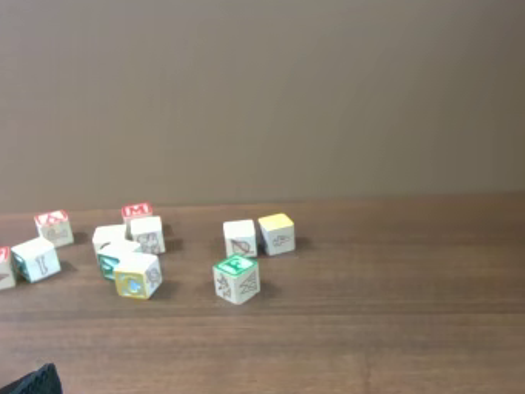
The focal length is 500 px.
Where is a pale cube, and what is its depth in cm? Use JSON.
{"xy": [137, 270], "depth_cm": 44.2}
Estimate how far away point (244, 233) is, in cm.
49.8
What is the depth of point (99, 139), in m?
0.599
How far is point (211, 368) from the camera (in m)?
0.368
